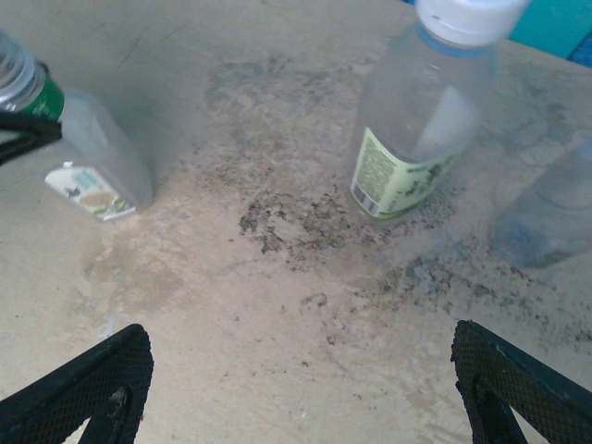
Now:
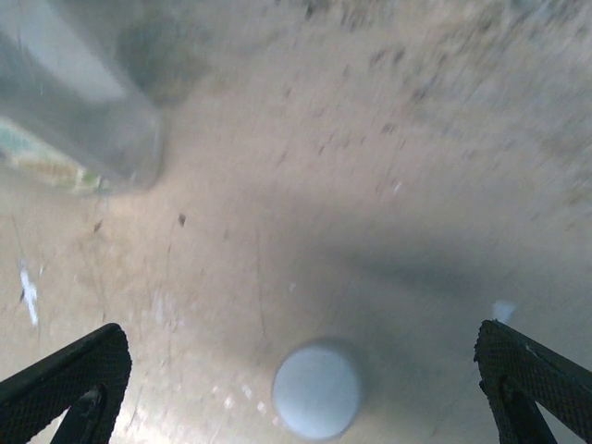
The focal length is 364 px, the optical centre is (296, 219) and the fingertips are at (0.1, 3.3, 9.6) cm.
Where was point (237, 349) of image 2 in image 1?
out of view
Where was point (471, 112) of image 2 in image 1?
[365, 359]
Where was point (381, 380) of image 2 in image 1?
out of view
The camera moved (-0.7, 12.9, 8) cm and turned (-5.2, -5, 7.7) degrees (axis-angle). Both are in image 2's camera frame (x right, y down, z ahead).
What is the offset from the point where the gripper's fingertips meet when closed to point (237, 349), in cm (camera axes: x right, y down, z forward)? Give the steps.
Same point in image 1: out of view, so can't triangulate
Estimated depth ≈ 17.4 cm
Right of the camera = (x − centre x) × depth ÷ focal length = (237 − 296) × 17.4 ÷ 364 = -2.8 cm
Down from the camera = (y − centre y) × depth ÷ focal length = (349 − 219) × 17.4 ÷ 364 = 6.2 cm
Offset = (right, down, depth) − fingertips = (-2.8, 6.2, 17.4) − (0.1, 3.3, 9.6) = (-2.9, 2.9, 7.8) cm
Between the fingers? no
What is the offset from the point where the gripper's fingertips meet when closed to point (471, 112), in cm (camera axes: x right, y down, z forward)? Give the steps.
Same point in image 1: (365, 359)
Lens distortion: small
With the camera's turn undone = (365, 359) rotated by (5.2, 5, -7.7) degrees = (412, 313)
Disparity in y = 313 − 112 = 201 px
Pixels from centre = 313 − 219 = 94 px
Depth = (focal length × move down − pixels from centre × move ahead) ÷ disparity = (364 × 12.9 − 94 × 8) ÷ 201 = (4695.6 − 752) ÷ 201 = 3943.6 ÷ 201 = 19.6 cm
Right of the camera ≈ 9.6 cm
Down from the camera ≈ -5.9 cm
Offset = (right, down, depth) − fingertips = (9.6, -5.9, 19.6) − (0.1, 3.3, 9.6) = (9.5, -9.2, 10.0) cm
Between the fingers? no
